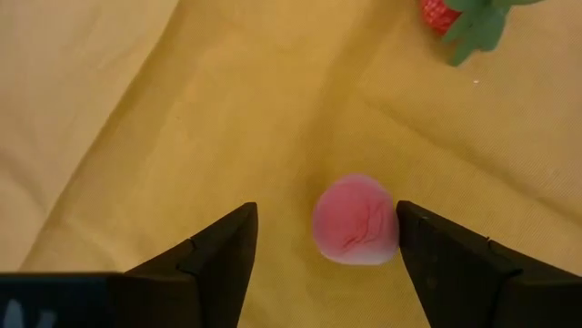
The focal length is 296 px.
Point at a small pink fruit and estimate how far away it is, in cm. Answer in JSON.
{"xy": [356, 220], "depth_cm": 9.3}
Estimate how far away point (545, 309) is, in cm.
4.3
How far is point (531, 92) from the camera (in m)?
0.109
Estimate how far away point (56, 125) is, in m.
0.135
